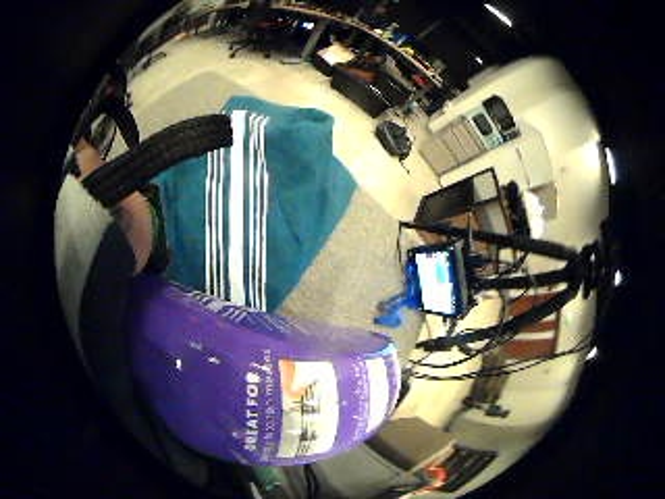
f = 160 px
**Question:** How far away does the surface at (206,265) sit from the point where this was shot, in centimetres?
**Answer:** 12.5 centimetres

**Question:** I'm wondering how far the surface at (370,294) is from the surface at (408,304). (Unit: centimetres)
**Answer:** 8.5 centimetres

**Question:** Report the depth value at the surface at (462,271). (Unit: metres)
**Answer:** 0.203 metres

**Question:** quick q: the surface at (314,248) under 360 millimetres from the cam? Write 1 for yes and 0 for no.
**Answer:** 1

